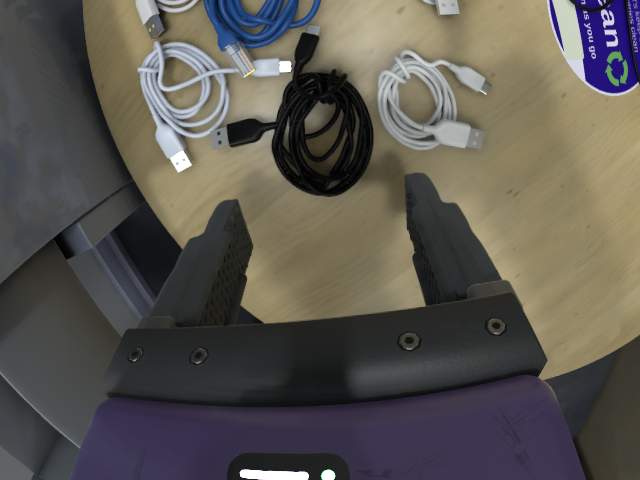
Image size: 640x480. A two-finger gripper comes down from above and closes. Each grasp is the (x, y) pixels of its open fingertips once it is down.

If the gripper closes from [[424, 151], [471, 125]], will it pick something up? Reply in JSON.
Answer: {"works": false, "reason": "too_narrow"}

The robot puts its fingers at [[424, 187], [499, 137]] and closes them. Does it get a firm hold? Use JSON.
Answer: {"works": false, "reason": "slips"}

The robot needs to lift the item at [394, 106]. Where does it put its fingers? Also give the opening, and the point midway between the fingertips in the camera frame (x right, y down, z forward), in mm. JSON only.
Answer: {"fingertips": [[392, 44], [464, 161]], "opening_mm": 89, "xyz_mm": [69, -83, 186]}

